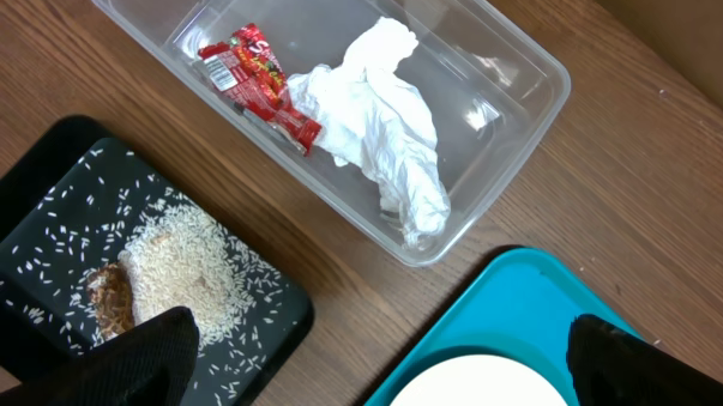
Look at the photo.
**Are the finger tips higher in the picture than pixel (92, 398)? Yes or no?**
Yes.

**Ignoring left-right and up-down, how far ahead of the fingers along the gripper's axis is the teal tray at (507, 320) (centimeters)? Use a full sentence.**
The fingertips would draw even with the teal tray at (507, 320) after a forward move of 20.8 cm.

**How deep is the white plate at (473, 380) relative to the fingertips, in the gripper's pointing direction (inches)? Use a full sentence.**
The gripper's remaining advance to be level with the white plate at (473, 380) is 6.9 in.

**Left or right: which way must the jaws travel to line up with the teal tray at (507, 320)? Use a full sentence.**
To grasp the teal tray at (507, 320), the jaws have to slide right.

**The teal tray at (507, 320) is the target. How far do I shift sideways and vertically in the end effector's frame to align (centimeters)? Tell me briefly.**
Go 11.7 cm right and 20.1 cm down.

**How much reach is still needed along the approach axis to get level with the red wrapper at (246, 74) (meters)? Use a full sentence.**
The gripper's remaining advance to be level with the red wrapper at (246, 74) is 0.287 m.

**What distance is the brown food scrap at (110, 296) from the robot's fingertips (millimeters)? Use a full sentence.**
Measured from the fingertips, the brown food scrap at (110, 296) is 328 mm away.

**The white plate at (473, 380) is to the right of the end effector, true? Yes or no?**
Yes.

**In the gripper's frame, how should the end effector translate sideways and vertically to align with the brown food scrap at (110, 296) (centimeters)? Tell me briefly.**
Go 23.0 cm left and 14.9 cm down.

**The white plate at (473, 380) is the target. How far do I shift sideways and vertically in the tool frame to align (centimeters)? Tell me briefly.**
Move the gripper 8.1 cm right and 24.2 cm down.

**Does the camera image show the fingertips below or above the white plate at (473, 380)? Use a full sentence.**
The fingertips appear above the white plate at (473, 380) in the camera image.

